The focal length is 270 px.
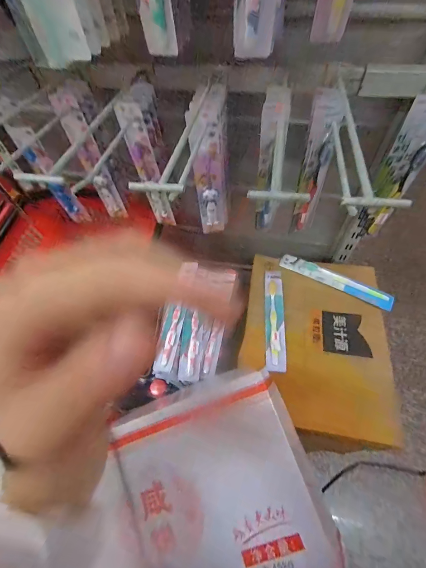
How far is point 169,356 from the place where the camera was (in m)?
0.488

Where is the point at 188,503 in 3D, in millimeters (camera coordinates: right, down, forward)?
(-35, 309, 385)

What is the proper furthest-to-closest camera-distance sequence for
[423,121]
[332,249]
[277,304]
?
[332,249], [277,304], [423,121]

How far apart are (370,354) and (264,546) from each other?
1.100ft

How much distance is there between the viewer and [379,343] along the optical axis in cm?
49.8

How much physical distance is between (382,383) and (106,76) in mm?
601

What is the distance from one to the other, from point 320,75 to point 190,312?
1.376ft

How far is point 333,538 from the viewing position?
0.342m

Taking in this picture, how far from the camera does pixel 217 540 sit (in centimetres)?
36.2

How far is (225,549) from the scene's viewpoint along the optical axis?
356mm

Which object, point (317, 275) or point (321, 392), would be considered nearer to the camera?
point (321, 392)

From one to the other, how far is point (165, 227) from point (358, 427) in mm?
521

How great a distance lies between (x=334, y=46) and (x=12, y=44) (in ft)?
1.433

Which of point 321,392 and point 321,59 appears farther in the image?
point 321,392

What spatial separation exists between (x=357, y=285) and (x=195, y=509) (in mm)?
500

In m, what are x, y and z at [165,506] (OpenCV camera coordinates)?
(-0.066, 0.311, 0.383)

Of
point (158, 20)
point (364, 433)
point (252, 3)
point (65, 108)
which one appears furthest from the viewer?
point (364, 433)

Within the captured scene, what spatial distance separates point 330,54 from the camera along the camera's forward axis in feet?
1.151

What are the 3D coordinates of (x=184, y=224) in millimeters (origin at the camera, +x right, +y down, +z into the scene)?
(-65, -135, 623)

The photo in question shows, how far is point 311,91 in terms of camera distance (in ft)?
1.249

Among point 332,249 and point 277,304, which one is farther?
point 332,249

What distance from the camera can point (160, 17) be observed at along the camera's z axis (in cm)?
27.6

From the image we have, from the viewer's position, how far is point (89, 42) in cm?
28.0
